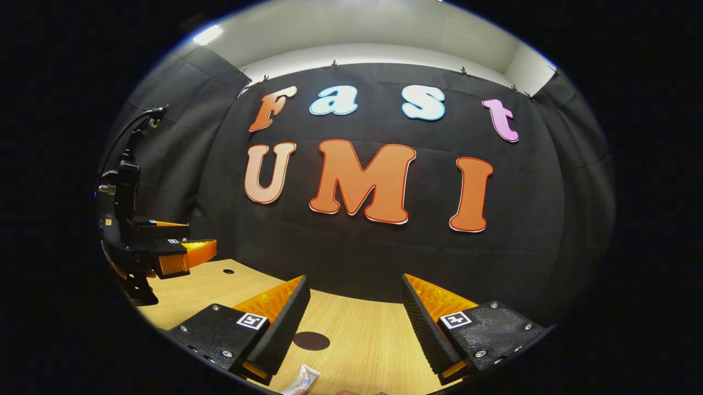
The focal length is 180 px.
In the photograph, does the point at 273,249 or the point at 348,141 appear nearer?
the point at 348,141

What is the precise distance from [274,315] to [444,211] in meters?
0.572

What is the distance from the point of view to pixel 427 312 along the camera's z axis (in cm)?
8.0

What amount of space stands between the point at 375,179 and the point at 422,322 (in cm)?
53.1

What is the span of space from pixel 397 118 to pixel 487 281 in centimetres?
81.7

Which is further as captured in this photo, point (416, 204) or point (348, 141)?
point (348, 141)

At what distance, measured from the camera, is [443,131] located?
536 millimetres

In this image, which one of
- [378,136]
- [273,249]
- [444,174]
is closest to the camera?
[444,174]

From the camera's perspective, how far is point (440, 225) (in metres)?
0.530

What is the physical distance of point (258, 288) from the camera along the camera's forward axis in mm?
541

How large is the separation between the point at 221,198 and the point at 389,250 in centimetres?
85.0

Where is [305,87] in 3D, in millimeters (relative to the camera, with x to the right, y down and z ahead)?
(-249, -681, 699)

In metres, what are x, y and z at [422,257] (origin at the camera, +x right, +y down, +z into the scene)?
(0.236, 0.212, 0.546)

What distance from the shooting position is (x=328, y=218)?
0.624 m

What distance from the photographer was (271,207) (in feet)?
2.246

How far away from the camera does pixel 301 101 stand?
27.32 inches

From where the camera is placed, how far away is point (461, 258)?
510mm
